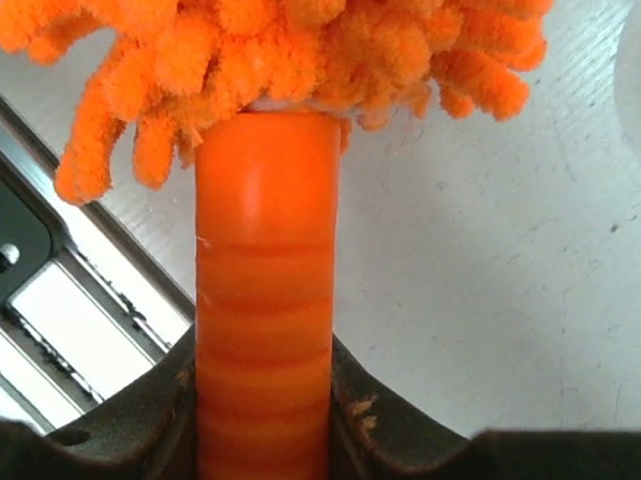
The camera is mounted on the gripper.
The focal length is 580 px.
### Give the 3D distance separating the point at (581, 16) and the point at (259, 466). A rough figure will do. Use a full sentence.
In the real scene, the point at (581, 16) and the point at (259, 466) are separated by 18 cm, point to point.

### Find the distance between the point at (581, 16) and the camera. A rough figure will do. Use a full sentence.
From where the picture was taken, the point at (581, 16) is about 20 cm away.

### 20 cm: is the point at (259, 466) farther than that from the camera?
Nope.

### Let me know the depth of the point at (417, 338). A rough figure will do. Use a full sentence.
In this image, the depth of the point at (417, 338) is roughly 20 cm.

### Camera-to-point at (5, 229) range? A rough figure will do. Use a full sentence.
Looking through the camera, the point at (5, 229) is about 17 cm away.

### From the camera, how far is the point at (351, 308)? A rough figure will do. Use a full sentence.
The point at (351, 308) is at a depth of 20 cm.

